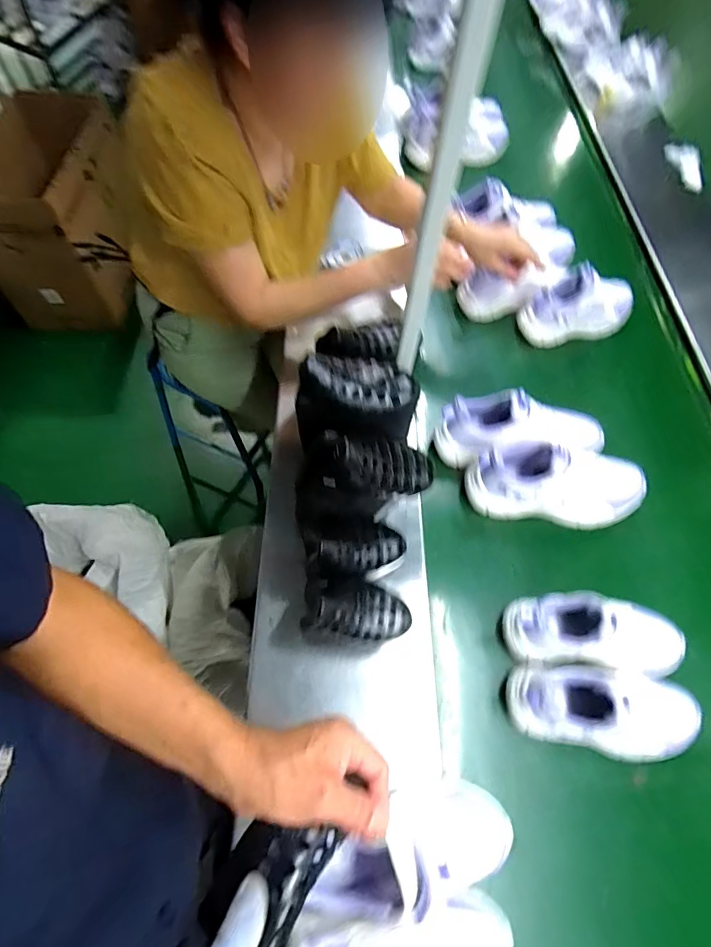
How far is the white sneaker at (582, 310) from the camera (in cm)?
87.6
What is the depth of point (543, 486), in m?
0.653
